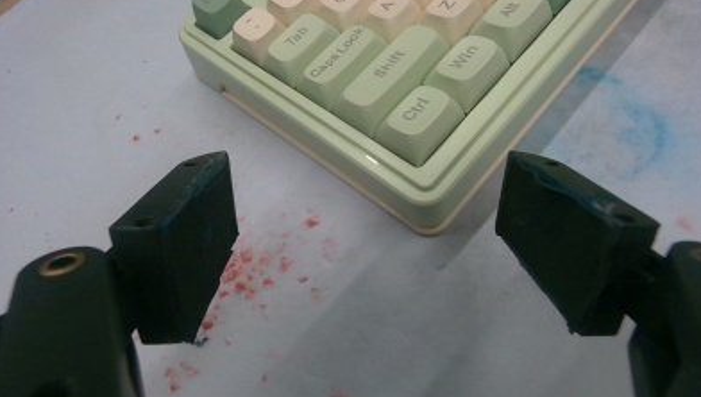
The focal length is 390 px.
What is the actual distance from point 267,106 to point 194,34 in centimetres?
5.1

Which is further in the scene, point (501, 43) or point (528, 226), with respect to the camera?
point (501, 43)

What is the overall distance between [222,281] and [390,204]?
0.066m

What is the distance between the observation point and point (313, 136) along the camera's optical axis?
133mm

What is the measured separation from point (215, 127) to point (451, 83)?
0.362ft

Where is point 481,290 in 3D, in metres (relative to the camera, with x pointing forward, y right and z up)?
(0.115, 0.039, -0.027)

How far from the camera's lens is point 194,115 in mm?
185

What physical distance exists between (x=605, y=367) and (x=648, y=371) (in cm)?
3.8

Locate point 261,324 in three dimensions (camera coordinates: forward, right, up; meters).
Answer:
(0.127, -0.029, -0.042)

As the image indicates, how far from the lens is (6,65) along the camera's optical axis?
25.9 centimetres

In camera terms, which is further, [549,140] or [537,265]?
[549,140]

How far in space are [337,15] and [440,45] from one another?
0.042 metres

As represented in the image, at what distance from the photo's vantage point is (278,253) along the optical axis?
5.45 inches

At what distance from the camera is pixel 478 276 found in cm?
11.7

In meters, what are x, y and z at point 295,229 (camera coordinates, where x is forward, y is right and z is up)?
(0.141, -0.020, -0.011)

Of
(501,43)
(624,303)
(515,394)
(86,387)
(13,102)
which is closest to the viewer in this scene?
(86,387)

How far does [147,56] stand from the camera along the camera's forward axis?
21.9 cm

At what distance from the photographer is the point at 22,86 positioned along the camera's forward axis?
24.2 cm

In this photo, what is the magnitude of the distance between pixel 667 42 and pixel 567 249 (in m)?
0.107

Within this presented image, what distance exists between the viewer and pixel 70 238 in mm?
169

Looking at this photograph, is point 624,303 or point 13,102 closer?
point 624,303

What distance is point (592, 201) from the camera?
0.250 feet

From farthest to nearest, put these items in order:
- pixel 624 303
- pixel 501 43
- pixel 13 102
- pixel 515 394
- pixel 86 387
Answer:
pixel 13 102
pixel 501 43
pixel 515 394
pixel 624 303
pixel 86 387
